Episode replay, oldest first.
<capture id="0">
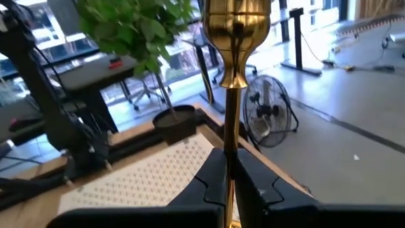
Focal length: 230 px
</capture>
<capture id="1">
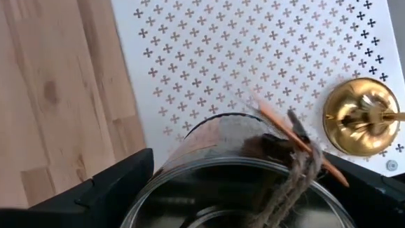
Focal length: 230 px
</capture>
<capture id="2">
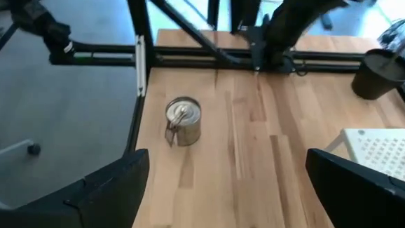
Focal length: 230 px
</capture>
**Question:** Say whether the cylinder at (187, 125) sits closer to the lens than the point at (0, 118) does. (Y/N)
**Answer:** Y

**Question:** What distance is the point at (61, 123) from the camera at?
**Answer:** about 5.2 ft

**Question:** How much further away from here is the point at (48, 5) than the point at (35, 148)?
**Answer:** about 3.4 ft

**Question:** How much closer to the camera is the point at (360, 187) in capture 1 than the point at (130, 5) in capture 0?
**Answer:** 1.1 ft

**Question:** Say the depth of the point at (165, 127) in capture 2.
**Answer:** about 1.9 ft

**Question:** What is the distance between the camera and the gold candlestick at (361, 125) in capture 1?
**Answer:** about 0.6 ft

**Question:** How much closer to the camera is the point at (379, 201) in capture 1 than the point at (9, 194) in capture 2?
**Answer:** 4.0 ft

